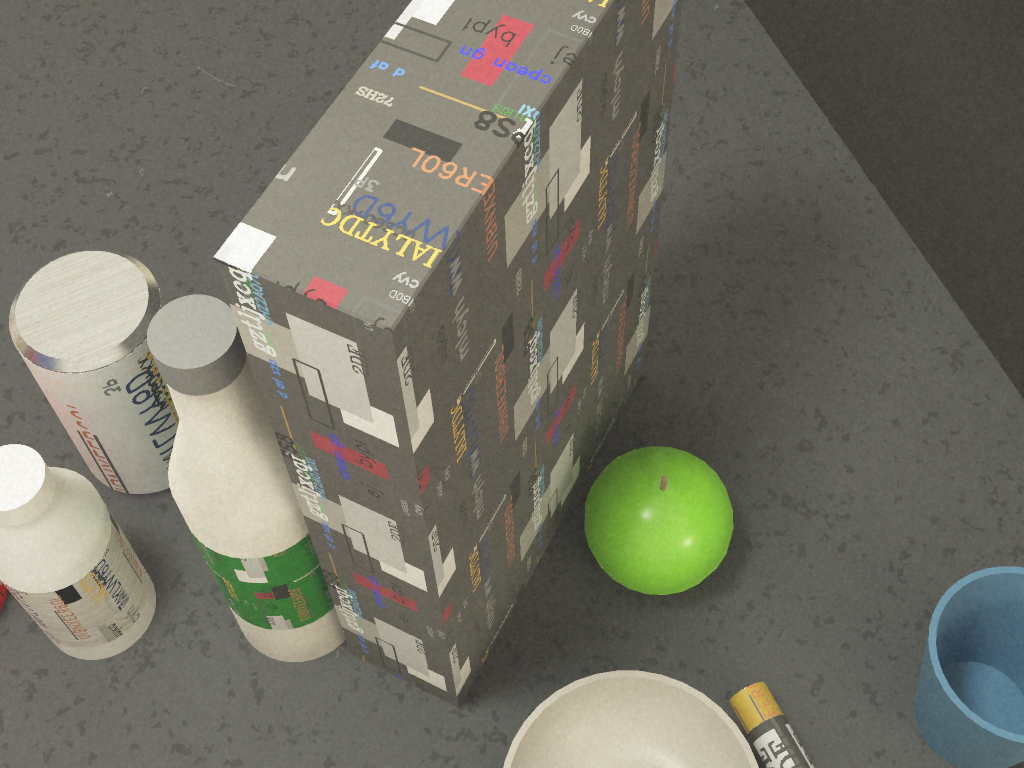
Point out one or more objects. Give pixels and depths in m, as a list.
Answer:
- can (100, 363): 0.587 m
- battery (768, 728): 0.599 m

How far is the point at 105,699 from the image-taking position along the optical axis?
63.3 cm

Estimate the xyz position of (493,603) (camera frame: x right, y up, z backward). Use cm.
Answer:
(-0.8, -9.7, -60.7)

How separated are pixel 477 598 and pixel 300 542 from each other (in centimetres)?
8.0

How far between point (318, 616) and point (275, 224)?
266 millimetres

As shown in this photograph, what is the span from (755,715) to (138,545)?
1.002ft

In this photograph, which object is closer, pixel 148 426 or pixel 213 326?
pixel 213 326

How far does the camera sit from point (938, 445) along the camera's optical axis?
69.1 centimetres

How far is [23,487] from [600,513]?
0.806ft

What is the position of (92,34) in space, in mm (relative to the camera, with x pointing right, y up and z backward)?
(-263, 219, -860)

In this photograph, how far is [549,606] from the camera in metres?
0.651

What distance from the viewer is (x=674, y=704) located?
603mm

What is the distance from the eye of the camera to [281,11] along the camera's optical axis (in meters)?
0.867

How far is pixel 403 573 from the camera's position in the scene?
1.689 feet

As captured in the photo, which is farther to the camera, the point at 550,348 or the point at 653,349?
the point at 653,349

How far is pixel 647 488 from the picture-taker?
61.2 cm

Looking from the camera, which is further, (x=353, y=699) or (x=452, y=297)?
(x=353, y=699)

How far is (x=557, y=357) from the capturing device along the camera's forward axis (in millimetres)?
540
